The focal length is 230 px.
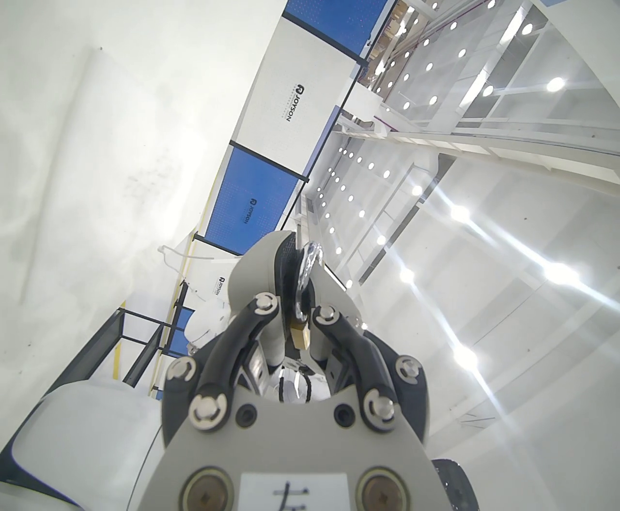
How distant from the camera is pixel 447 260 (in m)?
6.33

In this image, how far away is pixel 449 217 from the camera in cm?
670.8

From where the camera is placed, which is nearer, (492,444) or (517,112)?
(492,444)

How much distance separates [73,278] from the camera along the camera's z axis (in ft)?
0.72

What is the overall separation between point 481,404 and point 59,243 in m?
6.79

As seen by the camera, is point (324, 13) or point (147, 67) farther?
point (324, 13)

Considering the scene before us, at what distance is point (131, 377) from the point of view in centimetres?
168.9

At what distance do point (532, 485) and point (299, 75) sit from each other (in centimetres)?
732.3

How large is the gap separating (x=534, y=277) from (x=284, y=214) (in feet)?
17.06

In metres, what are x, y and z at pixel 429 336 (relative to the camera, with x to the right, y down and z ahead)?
(3.466, 2.205, 6.183)

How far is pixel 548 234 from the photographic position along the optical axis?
14.353 ft

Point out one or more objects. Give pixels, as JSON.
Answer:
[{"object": "silver shackle", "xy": [310, 262]}]

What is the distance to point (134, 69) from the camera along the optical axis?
17.2 cm

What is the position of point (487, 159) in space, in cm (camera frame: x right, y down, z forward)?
(496.9, -256.2, 595.5)

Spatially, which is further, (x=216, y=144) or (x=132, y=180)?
(x=216, y=144)

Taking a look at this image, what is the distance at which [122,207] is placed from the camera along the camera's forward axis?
0.809 feet

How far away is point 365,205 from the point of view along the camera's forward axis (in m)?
9.87

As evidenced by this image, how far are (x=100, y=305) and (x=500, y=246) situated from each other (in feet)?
22.77
